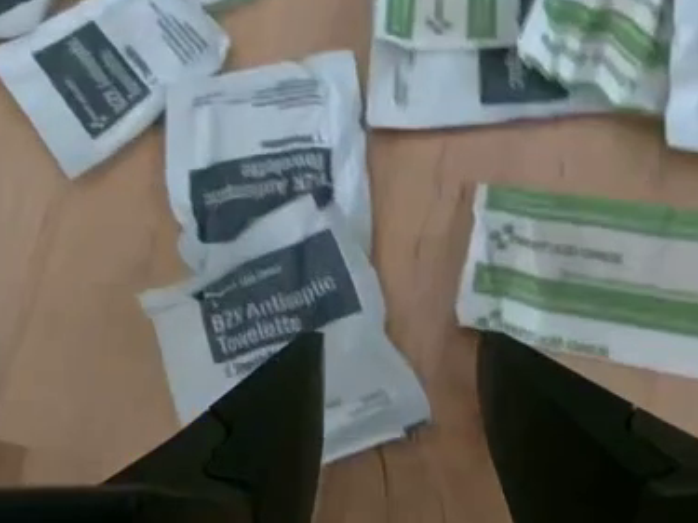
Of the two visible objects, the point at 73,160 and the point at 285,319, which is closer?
the point at 285,319

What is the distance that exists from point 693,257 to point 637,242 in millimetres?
11

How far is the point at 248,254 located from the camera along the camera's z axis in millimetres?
140

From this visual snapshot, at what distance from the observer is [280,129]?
0.149 metres

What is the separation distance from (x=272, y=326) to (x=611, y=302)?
7.1 cm

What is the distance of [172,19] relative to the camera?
0.553ft

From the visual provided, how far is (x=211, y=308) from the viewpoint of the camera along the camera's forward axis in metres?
0.137

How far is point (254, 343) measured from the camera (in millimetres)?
132

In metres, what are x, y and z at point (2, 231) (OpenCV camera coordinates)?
(-0.092, -0.008, 0.159)

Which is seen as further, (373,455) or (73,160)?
(73,160)

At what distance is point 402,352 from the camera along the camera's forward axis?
0.128m

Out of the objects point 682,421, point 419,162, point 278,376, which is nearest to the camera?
point 278,376

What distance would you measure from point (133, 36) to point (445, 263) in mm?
111

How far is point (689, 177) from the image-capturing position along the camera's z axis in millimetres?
127

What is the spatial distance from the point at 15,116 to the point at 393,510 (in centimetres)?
14.8

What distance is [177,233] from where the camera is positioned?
0.148 metres

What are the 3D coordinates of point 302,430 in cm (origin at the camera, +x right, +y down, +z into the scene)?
(-0.6, 2.3, 8.1)

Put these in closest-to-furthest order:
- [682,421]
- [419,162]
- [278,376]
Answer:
[278,376] → [682,421] → [419,162]

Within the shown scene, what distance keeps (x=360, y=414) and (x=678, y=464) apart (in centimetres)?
7.1

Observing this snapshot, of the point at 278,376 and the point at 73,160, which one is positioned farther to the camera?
the point at 73,160

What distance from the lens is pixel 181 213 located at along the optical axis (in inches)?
5.82

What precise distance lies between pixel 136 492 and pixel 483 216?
10.9 centimetres

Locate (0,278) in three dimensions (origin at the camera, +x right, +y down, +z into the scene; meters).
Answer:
(-0.090, 0.004, 0.155)
